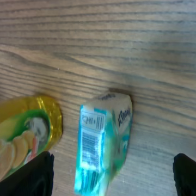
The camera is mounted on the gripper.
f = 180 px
### How far off are the gripper fingertips from the small teal pack @ 103,142 (cm)?
About 2.4 cm

